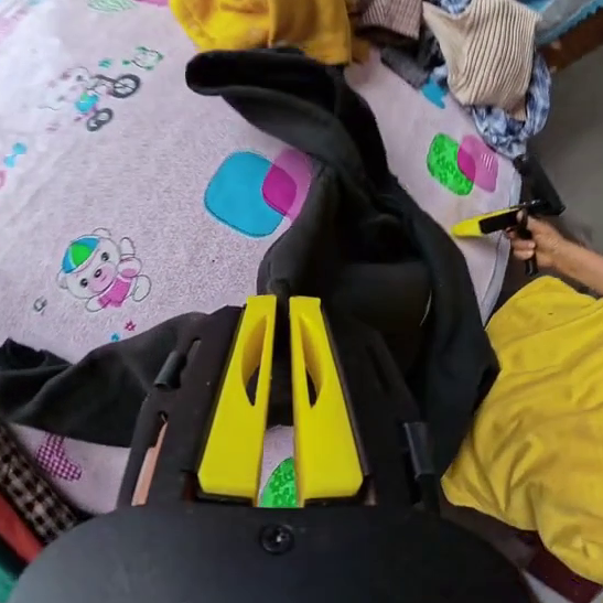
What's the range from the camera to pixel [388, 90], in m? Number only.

0.537

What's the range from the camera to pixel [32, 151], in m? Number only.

0.339

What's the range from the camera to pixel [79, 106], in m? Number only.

0.362

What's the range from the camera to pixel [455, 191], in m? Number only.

0.571

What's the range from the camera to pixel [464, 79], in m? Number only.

0.536

